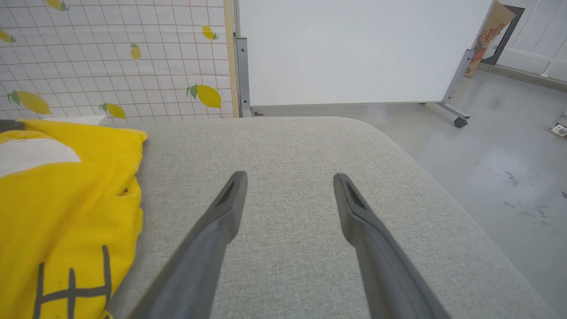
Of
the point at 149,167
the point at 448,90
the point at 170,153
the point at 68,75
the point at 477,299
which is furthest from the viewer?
the point at 448,90

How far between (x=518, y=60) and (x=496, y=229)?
264.3 centimetres

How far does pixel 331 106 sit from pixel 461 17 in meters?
0.708

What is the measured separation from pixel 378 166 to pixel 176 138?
0.930 ft

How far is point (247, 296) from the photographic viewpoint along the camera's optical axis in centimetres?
14.9

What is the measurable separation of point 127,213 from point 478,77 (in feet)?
8.916

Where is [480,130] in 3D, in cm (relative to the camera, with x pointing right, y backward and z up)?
(104.4, -111.5, 15.0)

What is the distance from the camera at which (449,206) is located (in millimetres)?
251

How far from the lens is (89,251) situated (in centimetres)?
14.4

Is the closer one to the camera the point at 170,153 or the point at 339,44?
the point at 170,153

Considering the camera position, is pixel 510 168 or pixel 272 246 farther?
pixel 510 168

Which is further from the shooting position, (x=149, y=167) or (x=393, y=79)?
(x=393, y=79)

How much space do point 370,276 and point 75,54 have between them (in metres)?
0.952

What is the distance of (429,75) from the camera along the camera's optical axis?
3.672ft

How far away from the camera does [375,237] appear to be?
0.237ft

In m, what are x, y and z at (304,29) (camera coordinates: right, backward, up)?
(0.089, -0.884, 0.531)

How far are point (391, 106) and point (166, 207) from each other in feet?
4.483

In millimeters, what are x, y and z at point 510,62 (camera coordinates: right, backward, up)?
(2471, -2219, 1048)

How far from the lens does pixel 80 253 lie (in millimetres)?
140

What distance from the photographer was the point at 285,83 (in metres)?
1.013

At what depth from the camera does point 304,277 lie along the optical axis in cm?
16.2

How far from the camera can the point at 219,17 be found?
0.656 meters

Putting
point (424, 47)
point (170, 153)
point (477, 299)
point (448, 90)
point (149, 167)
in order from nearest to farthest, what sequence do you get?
point (477, 299), point (149, 167), point (170, 153), point (424, 47), point (448, 90)
